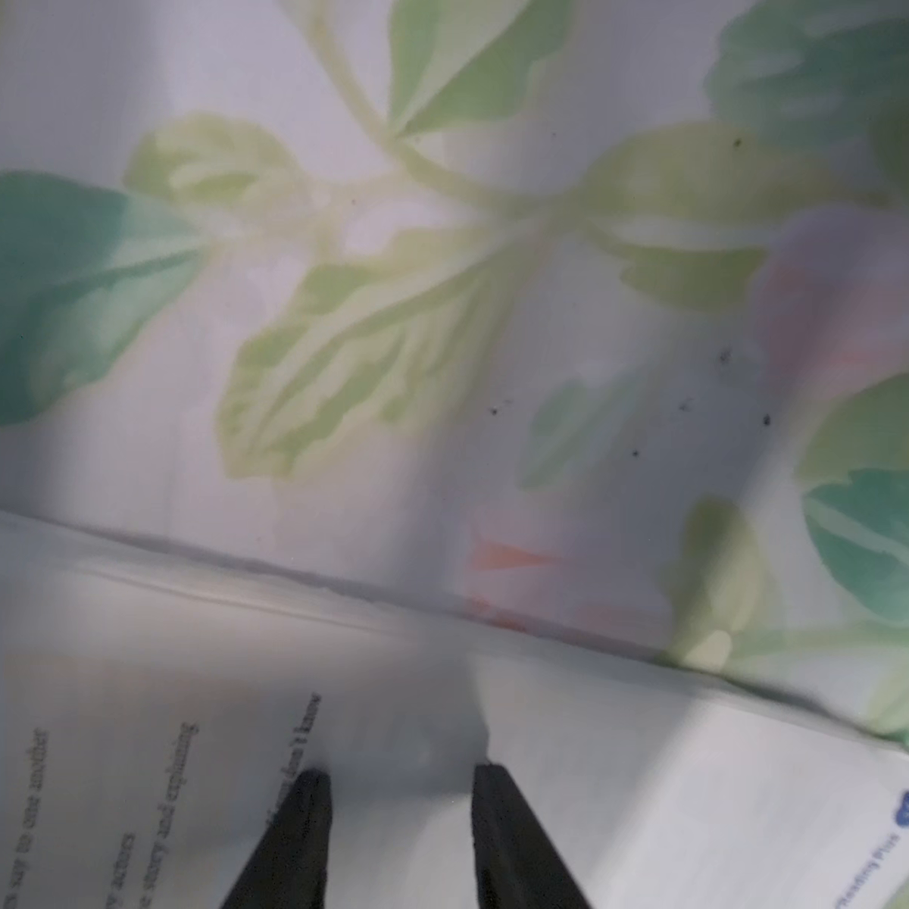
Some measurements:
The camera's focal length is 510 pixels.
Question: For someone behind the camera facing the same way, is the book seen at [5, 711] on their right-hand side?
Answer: no

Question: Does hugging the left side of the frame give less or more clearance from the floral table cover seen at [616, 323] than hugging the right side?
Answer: more

